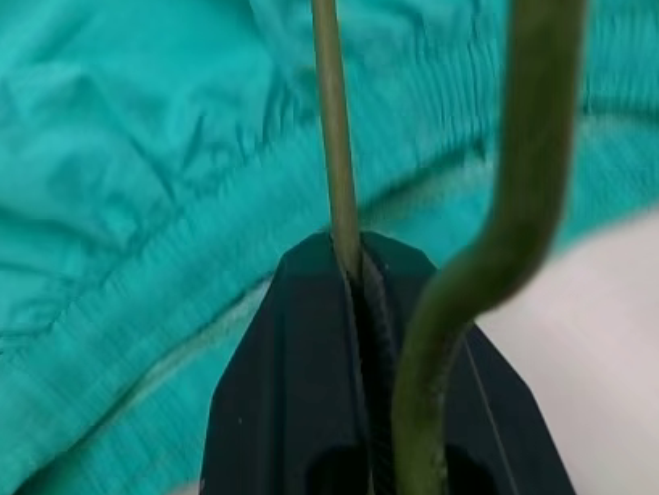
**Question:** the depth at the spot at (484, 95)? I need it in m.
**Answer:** 0.143 meters from the camera.

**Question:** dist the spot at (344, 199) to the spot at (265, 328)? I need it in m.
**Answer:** Looks like 0.026 meters.

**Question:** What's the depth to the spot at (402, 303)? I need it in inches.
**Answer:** Around 2.9 inches.

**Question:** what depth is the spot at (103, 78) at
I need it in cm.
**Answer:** The spot at (103, 78) sits about 13.5 centimeters away.

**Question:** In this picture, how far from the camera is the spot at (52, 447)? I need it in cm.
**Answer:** Its depth is about 12.6 centimeters.

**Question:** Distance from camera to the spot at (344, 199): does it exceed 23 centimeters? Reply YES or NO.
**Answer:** NO

